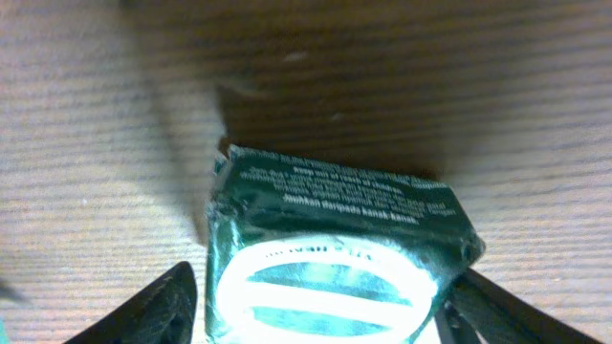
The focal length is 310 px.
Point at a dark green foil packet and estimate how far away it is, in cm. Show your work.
Pixel: (334, 238)
Edges: (209, 244), (483, 250)
Size in the image = √((483 − 209)² + (250 − 244)²) = 274 px
Physical size ≈ 6.1 cm
Distance = focal length × physical size / size in the image = 310 × 6.1 / 274 = 6.9 cm
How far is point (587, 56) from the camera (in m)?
0.069
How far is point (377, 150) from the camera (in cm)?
8.4
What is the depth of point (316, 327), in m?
0.077
